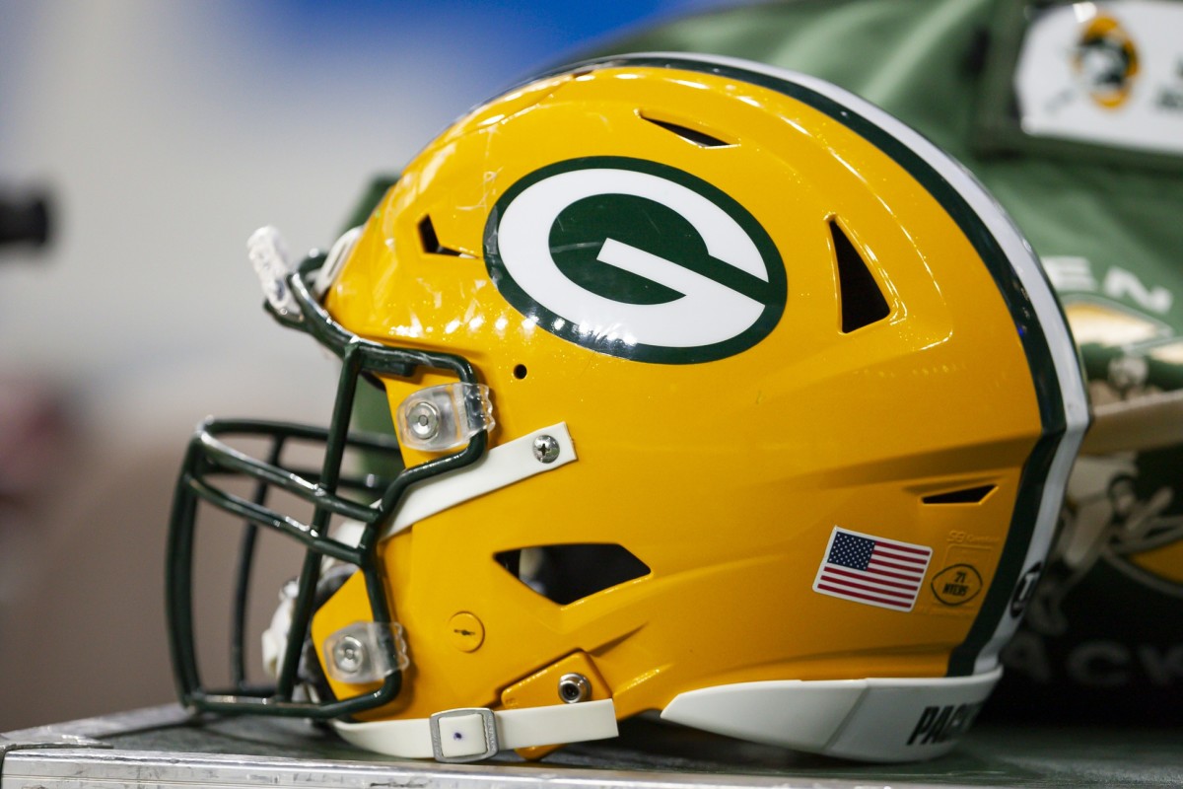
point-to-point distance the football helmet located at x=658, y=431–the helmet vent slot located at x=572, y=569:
9.9 centimeters
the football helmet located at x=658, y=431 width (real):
24.2 centimeters
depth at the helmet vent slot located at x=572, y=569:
61.2 centimeters
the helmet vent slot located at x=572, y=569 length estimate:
5.9 centimeters
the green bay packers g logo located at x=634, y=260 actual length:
10.7 centimeters
